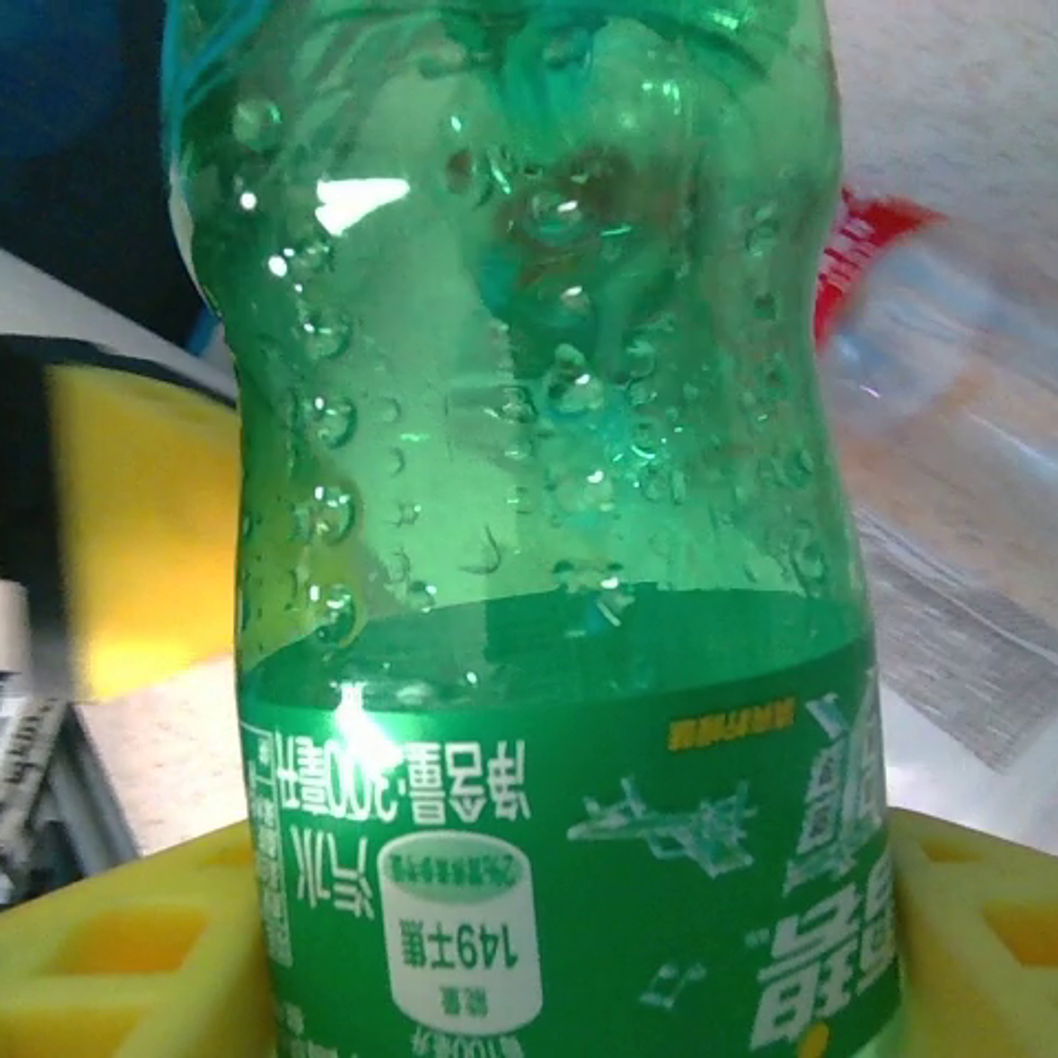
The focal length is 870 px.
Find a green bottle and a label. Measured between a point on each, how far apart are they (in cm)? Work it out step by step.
Green bottle: at (534, 441), depth: about 6.0 cm
Label: at (578, 882), depth: about 5.4 cm
Difference in the image plane: about 2.8 cm
Depth difference = 6.0 - 5.4 = 0.6 cm
Straight-line distance = sqrt(difference in the image plane^2 + depth difference^2) = sqrt(2.8^2 + 0.6^2) = 2.9 cm
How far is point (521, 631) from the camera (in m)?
0.057
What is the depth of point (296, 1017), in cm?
6.3
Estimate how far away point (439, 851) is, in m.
0.055
